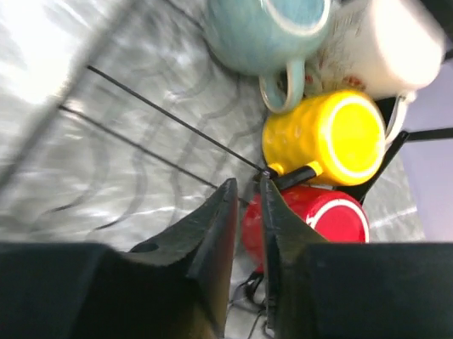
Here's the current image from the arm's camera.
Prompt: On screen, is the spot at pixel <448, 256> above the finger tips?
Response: No

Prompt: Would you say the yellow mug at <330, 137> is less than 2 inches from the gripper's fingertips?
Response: No

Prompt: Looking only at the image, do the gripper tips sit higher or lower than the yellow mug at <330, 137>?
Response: Lower

